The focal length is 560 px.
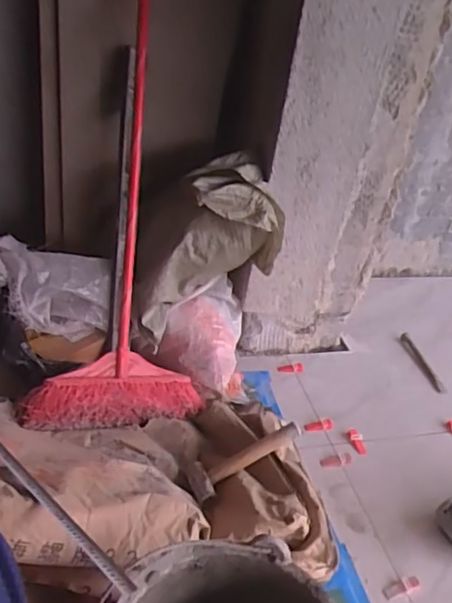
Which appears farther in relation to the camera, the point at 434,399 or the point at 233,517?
the point at 434,399

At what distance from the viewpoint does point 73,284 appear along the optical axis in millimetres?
1219

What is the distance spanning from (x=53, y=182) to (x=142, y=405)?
1.872 feet

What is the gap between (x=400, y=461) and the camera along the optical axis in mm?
1310

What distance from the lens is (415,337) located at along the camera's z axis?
67.26 inches

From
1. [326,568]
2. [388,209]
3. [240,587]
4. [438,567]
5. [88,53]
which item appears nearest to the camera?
[240,587]

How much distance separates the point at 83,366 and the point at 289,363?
1.899 ft

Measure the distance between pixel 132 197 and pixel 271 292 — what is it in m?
0.411

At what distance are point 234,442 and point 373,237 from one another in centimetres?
64.7

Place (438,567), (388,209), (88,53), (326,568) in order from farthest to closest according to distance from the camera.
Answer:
(388,209) > (88,53) > (438,567) > (326,568)

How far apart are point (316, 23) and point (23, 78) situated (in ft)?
2.127

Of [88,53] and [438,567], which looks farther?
[88,53]

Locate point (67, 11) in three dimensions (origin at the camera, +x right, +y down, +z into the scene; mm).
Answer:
(-325, -595, 1168)

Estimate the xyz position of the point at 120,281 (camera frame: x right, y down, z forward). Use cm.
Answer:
(-24.3, -4.5, 129.9)

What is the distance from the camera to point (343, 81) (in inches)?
45.14

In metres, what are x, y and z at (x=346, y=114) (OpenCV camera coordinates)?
(0.254, -0.395, 1.193)

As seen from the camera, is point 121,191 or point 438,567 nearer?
point 438,567

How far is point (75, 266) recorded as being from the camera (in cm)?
124.1

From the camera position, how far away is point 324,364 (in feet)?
5.083

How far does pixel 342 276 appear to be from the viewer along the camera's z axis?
148.5 cm

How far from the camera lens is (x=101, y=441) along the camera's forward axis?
115.1cm

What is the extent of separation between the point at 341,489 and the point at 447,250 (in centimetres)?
114.3

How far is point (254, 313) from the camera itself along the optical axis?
1.473 metres
